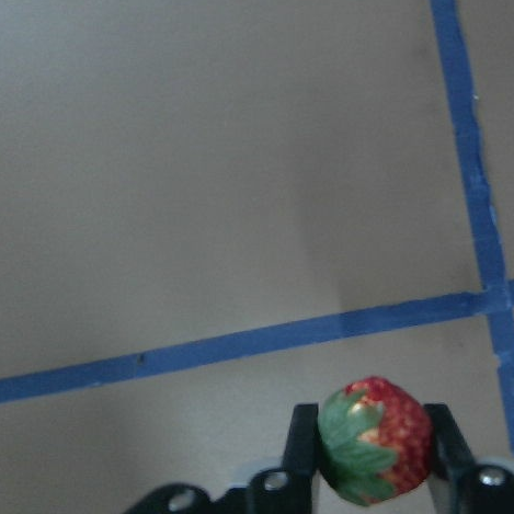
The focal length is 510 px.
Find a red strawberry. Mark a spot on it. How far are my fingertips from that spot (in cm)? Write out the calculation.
Where the fingertips would meet: at (370, 435), depth ~ 16.0 cm
Red strawberry: at (375, 429), depth ~ 12.8 cm
Ahead = object depth - fingertip depth = 12.8 - 16.0 = -3.2 cm
Right of the fingertips ~ -0.1 cm
Down from the fingertips ~ -1.3 cm
Total distance = sqrt(ahead**2 + right**2 + down**2) = sqrt((-3.2)**2 + (-0.1)**2 + (-1.3)**2) = 3.5 cm
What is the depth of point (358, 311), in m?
0.19
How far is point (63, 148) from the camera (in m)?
0.19
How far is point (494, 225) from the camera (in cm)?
18.5
